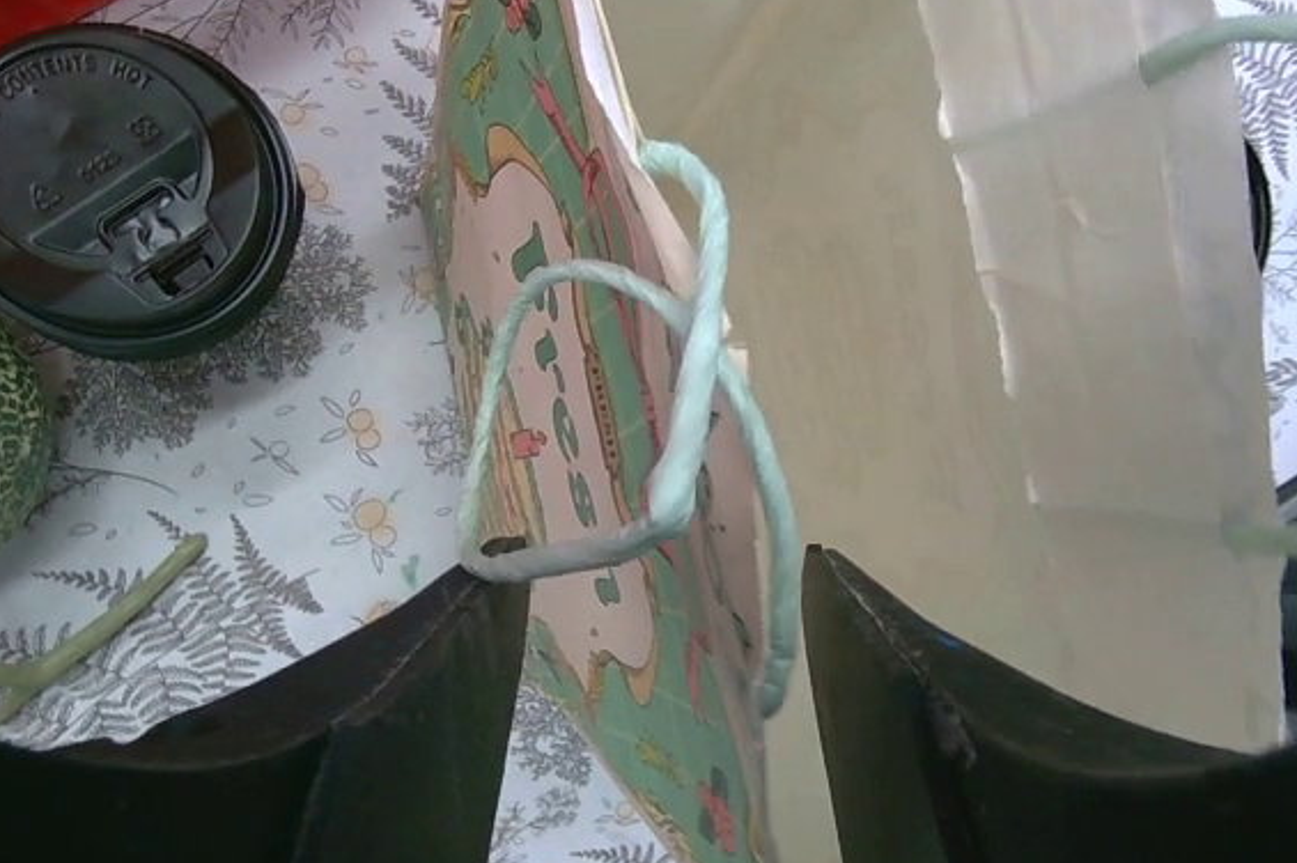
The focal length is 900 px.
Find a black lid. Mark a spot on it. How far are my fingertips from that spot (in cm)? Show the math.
Where the fingertips would meet: at (664, 564), depth: about 14.9 cm
Black lid: at (118, 184), depth: about 23.8 cm
Ahead = object depth - fingertip depth = 23.8 - 14.9 = 8.9 cm
Right of the fingertips: about -14.7 cm
Down from the fingertips: about -9.1 cm
Distance = sqrt(ahead^2 + right^2 + down^2) = sqrt(8.9^2 + (-14.7)^2 + (-9.1)^2) = 19.4 cm
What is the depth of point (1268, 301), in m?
0.468
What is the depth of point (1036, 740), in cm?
7.1
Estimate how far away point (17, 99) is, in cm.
23.1
